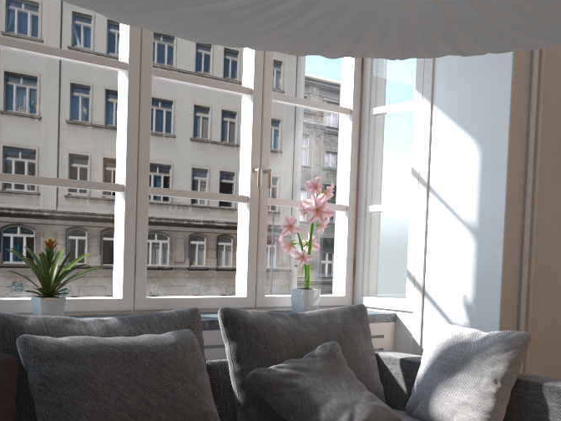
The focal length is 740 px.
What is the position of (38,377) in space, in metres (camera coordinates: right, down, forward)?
(-0.74, 0.51, 2.19)

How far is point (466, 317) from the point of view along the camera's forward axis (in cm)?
356

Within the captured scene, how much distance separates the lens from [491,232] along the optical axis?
3497 millimetres

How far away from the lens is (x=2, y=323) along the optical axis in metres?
2.33

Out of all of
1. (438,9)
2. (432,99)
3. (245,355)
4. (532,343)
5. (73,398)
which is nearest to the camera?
(438,9)

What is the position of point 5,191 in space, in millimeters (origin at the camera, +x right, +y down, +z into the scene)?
(-18951, -1290, 50683)

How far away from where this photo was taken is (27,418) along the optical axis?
2222 millimetres

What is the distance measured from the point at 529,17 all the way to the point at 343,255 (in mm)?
16357

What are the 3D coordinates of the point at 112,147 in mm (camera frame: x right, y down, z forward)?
(-11795, -4383, 52096)

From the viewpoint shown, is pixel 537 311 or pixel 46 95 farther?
pixel 46 95

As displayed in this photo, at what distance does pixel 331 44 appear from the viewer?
4.08 ft

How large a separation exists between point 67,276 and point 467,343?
166 ft

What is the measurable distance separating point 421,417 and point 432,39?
2.13 metres

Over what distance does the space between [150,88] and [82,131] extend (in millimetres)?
50511

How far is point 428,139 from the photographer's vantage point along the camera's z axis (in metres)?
3.82

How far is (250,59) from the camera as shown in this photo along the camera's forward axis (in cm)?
1818

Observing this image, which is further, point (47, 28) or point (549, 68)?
point (47, 28)

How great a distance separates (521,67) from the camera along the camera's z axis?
139 inches

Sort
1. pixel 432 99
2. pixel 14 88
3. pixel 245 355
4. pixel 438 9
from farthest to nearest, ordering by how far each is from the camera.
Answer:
pixel 14 88, pixel 432 99, pixel 245 355, pixel 438 9

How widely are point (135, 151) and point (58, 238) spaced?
1970 inches

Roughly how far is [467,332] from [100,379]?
156cm

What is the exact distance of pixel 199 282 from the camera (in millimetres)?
51777

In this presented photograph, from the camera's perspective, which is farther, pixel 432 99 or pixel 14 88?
pixel 14 88
